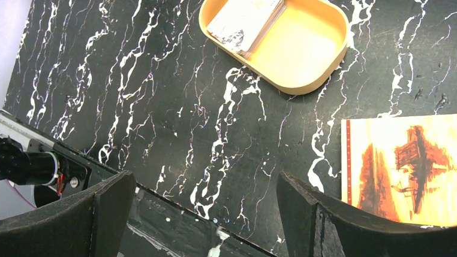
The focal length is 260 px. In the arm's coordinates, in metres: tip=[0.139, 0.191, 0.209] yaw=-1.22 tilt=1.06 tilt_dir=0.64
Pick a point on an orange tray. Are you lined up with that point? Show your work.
Orange tray: pixel (297, 56)
Where the gripper would land, going straight down: (282, 175)
Gap right in the picture ≈ 0.026 m
Gap up in the picture ≈ 0.149 m
Picture right, in the arm's axes = (cos(yaw), sin(yaw)) = (cos(-1.22), sin(-1.22)) = (0.344, -0.939)
Picture up, in the arm's axes = (-sin(yaw), cos(yaw)) = (0.939, 0.344)
Move = gap right · picture right + gap up · picture up = 0.026 · (0.344, -0.939) + 0.149 · (0.939, 0.344) = (0.149, 0.027) m
New position = tip + move = (0.139, 0.191) + (0.149, 0.027) = (0.288, 0.218) m
Distance to move = √(0.149² + 0.027²) = 0.151 m
Lined up (within 0.02 m)? 0.151 ≥ 0.02, so no
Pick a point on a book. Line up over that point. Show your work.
Book: pixel (406, 153)
Where the gripper would land, going straight down: (282, 175)
Gap right in the picture ≈ 0.129 m
Gap up in the picture ≈ 0.021 m
Picture right, in the arm's axes = (cos(yaw), sin(yaw)) = (cos(-1.22), sin(-1.22)) = (0.344, -0.939)
Picture up, in the arm's axes = (-sin(yaw), cos(yaw)) = (0.939, 0.344)
Move = gap right · picture right + gap up · picture up = 0.129 · (0.344, -0.939) + 0.021 · (0.939, 0.344) = (0.064, -0.114) m
New position = tip + move = (0.139, 0.191) + (0.064, -0.114) = (0.203, 0.077) m
Distance to move = √(0.064² + (-0.114)²) = 0.131 m
Lined up before moving (within 0.02 m)? 0.131 ≥ 0.02, so no
